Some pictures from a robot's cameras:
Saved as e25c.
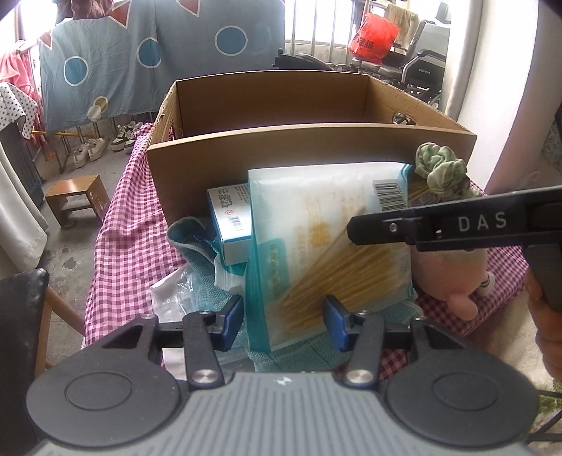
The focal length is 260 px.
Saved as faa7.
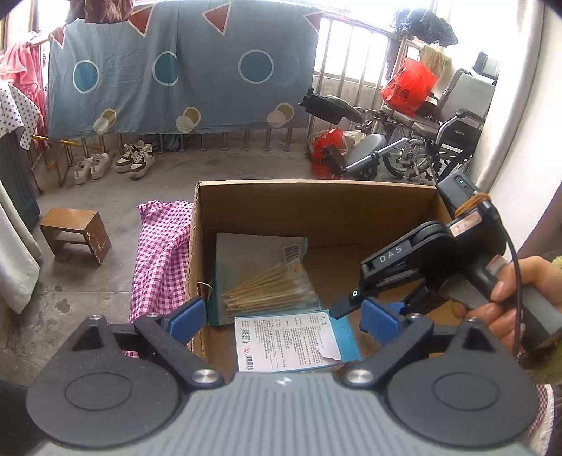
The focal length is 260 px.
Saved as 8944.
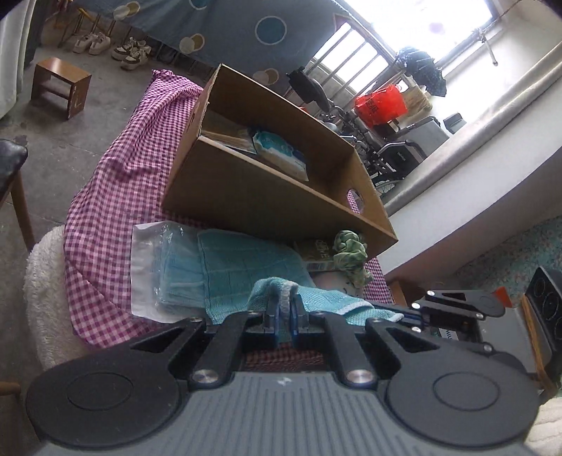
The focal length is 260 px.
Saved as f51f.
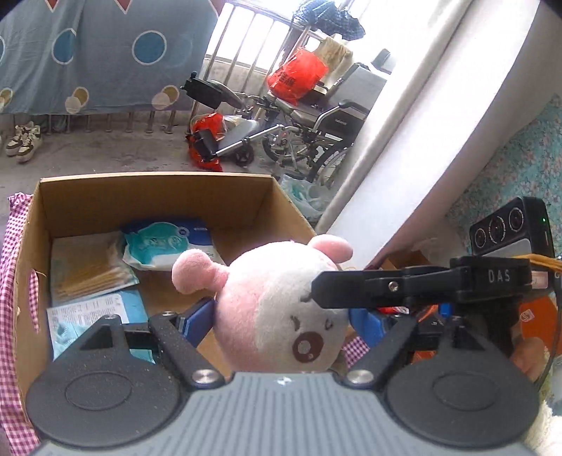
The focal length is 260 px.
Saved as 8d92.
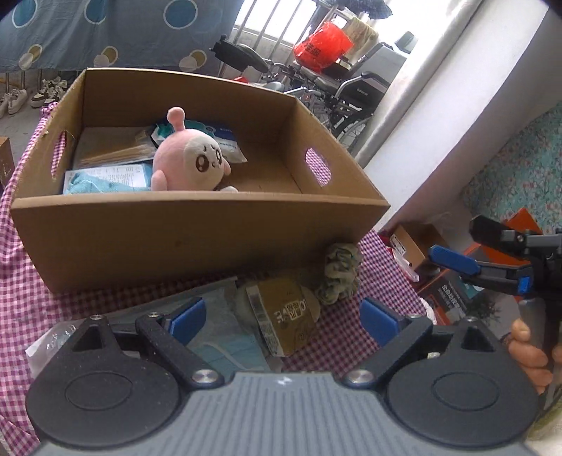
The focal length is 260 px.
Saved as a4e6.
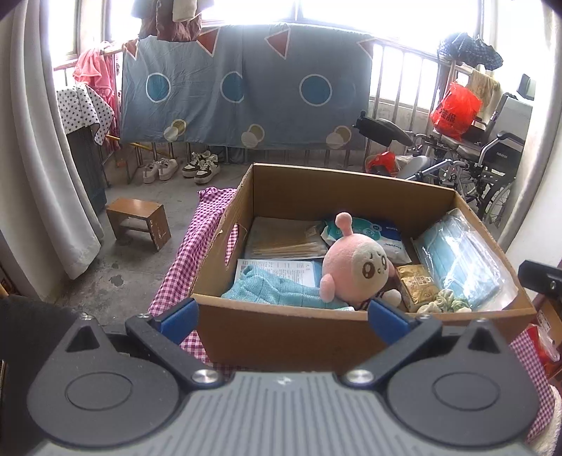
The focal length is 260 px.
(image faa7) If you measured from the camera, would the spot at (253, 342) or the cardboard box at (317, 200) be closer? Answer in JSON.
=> {"result": "spot at (253, 342)"}
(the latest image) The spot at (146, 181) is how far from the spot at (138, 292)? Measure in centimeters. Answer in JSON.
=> {"result_cm": 102.8}
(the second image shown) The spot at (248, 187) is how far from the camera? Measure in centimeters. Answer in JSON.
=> {"result_cm": 30.9}
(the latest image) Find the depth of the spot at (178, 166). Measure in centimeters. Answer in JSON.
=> {"result_cm": 182.9}
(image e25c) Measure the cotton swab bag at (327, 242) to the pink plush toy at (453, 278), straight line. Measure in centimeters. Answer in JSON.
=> {"result_cm": 13.3}
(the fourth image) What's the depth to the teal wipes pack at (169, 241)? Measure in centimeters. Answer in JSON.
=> {"result_cm": 34.2}
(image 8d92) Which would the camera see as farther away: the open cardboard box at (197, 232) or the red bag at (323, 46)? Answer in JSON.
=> {"result": "red bag"}
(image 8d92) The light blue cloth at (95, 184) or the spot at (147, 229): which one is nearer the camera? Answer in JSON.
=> {"result": "spot at (147, 229)"}
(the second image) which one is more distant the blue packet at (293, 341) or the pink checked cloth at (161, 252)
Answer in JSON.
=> {"result": "pink checked cloth"}
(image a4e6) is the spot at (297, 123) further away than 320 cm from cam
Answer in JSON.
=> {"result": false}
